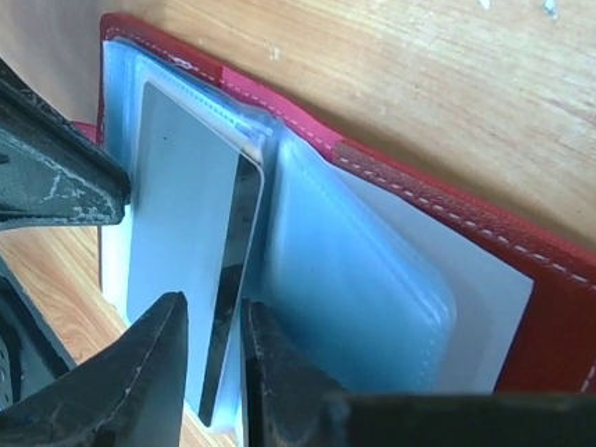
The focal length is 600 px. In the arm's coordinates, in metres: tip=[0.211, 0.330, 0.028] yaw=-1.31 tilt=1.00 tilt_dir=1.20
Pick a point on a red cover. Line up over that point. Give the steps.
Red cover: pixel (591, 311)
Where the gripper would land: (221, 303)
Offset right in the picture ≈ 0.080 m
Offset up in the picture ≈ 0.028 m
Picture right, in the arm's axes = (cos(yaw), sin(yaw)) = (cos(-1.31), sin(-1.31)) = (0.258, -0.966)
Picture up, in the arm's axes = (-sin(yaw), cos(yaw)) = (0.966, 0.258)
Move = offset right * picture right + offset up * picture up = 0.080 * (0.258, -0.966) + 0.028 * (0.966, 0.258) = (0.048, -0.070) m
Target = tip + move = (0.211, 0.330) + (0.048, -0.070) = (0.259, 0.260) m
Length of the move = sqrt(0.048^2 + (-0.070)^2) = 0.085 m
Lined up to begin with (within 0.02 m)? 0.085 >= 0.02, so no
